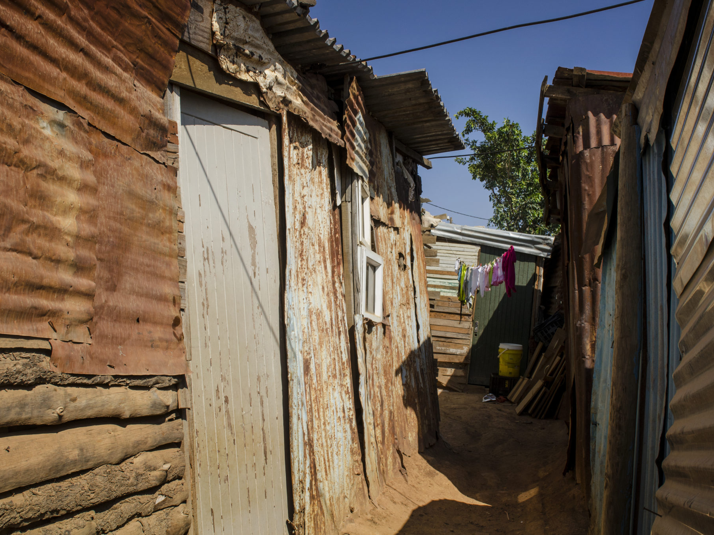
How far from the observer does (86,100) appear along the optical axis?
8.10 feet

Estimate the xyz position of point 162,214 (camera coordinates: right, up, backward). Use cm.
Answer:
(-109, 30, -293)

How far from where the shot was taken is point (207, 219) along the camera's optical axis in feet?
11.4

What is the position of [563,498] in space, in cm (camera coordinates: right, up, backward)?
(197, -221, -500)

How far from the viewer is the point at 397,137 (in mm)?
7403

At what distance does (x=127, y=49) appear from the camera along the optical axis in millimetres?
2788

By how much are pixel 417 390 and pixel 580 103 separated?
413 cm

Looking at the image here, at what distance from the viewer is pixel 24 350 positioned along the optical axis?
204 centimetres

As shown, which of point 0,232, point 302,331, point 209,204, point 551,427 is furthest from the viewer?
point 551,427

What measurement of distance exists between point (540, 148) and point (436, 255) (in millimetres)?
6339

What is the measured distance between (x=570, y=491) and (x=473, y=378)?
8799mm

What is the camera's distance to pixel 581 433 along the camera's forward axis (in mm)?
4841

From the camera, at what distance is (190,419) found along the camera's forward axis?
10.0 feet

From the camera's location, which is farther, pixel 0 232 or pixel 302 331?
pixel 302 331

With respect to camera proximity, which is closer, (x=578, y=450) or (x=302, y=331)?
(x=302, y=331)

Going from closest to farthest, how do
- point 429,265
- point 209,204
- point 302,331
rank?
point 209,204 → point 302,331 → point 429,265

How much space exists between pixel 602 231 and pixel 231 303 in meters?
2.81

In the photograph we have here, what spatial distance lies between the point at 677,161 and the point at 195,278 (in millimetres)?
2688

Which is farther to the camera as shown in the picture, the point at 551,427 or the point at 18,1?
the point at 551,427

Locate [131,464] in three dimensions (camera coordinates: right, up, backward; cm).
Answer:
(-108, -94, -250)

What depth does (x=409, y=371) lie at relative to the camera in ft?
23.2

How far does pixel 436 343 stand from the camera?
13666 mm

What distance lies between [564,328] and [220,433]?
272 inches
